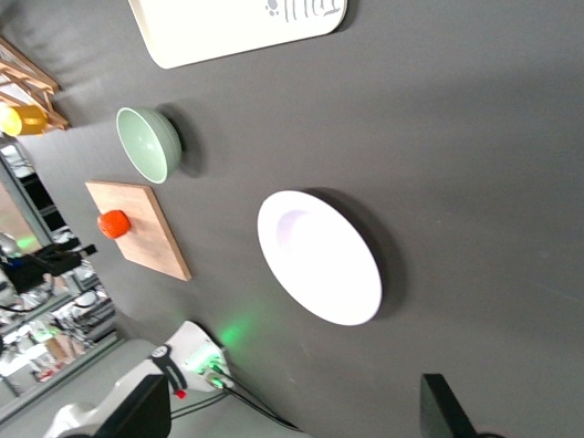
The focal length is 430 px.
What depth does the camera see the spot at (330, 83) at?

It's about 482 mm away.

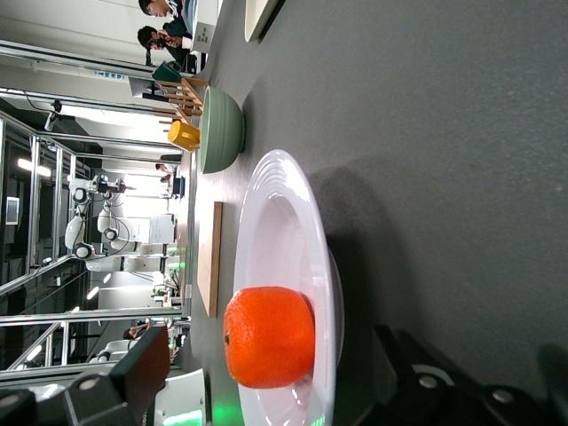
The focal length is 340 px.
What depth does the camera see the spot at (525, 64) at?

It's about 105 mm away.

